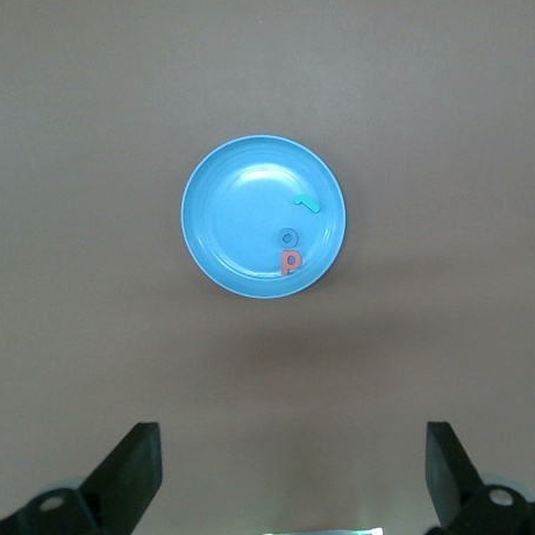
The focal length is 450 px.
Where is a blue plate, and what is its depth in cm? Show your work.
Pixel: (264, 208)
Edges: (263, 135), (263, 298)
Apparent size = 298 - 135 = 163 px
Real size ≈ 19.7 cm
Depth = focal length * real size / apparent size = 450 * 19.7 / 163 = 54.4 cm
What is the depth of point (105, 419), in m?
0.612
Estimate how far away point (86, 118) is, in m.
0.538
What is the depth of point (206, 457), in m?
0.627
